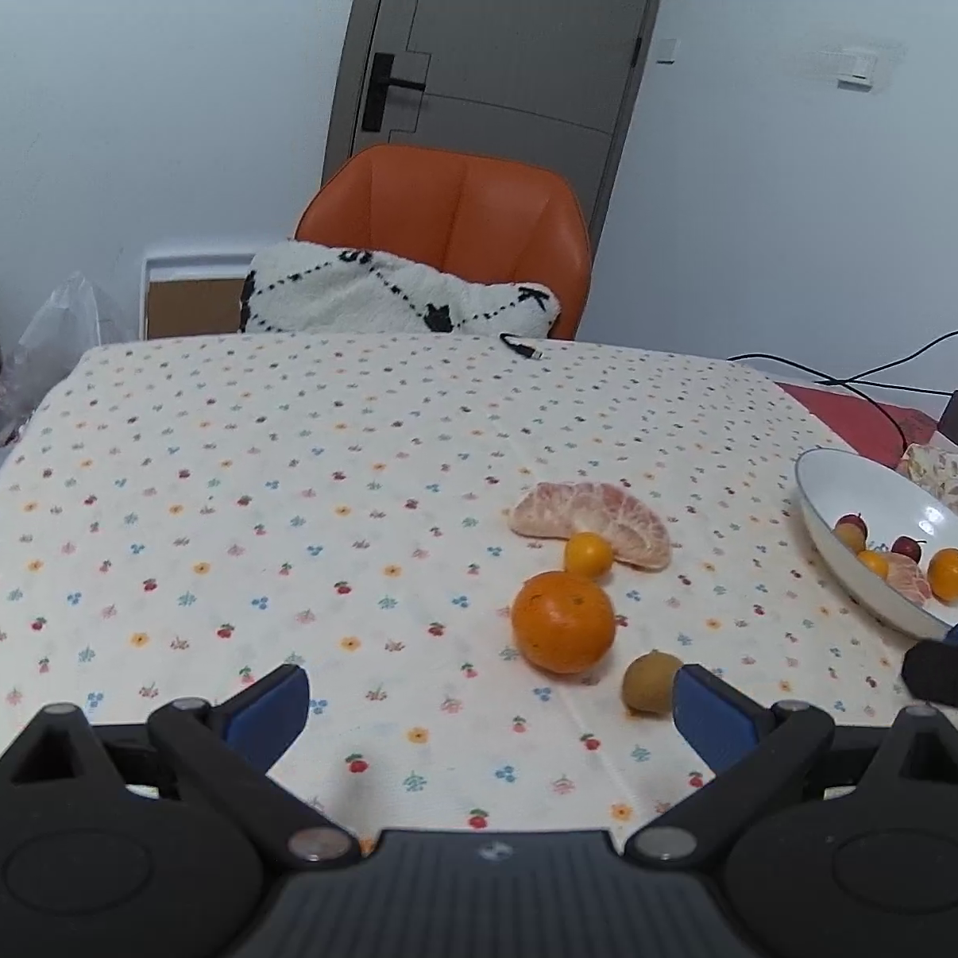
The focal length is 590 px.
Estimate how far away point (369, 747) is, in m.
0.198
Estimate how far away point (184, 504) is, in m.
0.275
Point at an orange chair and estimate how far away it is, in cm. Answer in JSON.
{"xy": [453, 207], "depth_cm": 87.8}
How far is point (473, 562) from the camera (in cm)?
28.7
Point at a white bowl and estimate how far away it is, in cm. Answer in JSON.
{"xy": [890, 493], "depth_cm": 40.8}
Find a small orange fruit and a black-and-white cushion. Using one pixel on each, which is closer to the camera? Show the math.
Small orange fruit: pixel (589, 554), depth ≈ 28.1 cm
Black-and-white cushion: pixel (397, 299), depth ≈ 80.3 cm
Depths: 28.1 < 80.3
Closer: small orange fruit
